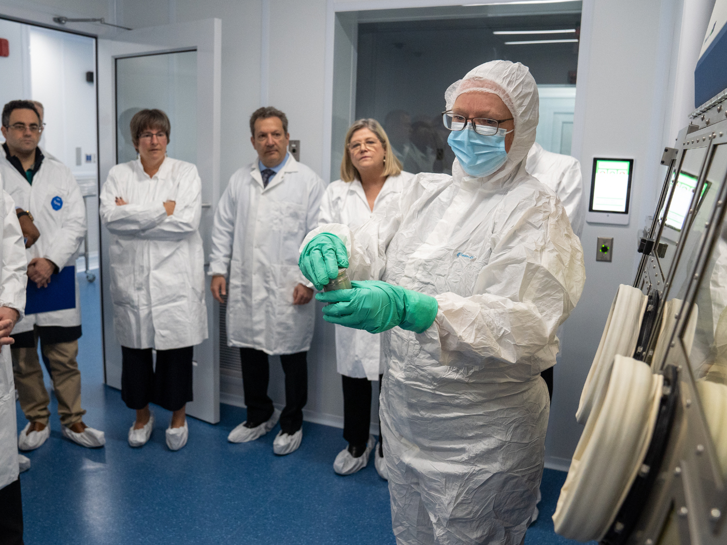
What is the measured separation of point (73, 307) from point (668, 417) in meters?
2.46

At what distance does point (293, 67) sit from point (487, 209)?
1828 mm

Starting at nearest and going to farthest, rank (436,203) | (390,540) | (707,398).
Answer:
(707,398), (436,203), (390,540)

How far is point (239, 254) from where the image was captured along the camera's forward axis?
271cm

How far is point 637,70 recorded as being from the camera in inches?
92.8

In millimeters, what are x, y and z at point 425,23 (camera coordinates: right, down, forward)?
(282, -1151, 2829)

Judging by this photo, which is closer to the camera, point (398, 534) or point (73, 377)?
point (398, 534)

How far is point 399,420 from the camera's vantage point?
1367 millimetres

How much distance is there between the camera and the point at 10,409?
167 cm

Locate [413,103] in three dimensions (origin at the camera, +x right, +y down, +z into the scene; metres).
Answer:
(0.23, -0.79, 2.86)

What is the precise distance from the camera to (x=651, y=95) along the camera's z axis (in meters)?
2.35

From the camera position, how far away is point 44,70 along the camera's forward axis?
212 inches

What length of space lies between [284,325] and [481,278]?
159cm

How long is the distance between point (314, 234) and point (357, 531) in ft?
4.01

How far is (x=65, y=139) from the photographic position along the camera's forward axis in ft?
18.6

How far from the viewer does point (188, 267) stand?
2597 millimetres

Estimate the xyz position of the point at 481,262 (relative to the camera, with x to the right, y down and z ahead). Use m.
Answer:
(0.24, -0.02, 1.24)

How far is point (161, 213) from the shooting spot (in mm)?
2447

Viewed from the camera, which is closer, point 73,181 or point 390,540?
point 390,540

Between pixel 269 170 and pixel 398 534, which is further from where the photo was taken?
pixel 269 170

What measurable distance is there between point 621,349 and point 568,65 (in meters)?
1.85

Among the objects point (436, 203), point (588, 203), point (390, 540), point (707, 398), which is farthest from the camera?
point (588, 203)

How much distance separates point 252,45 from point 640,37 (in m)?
1.66
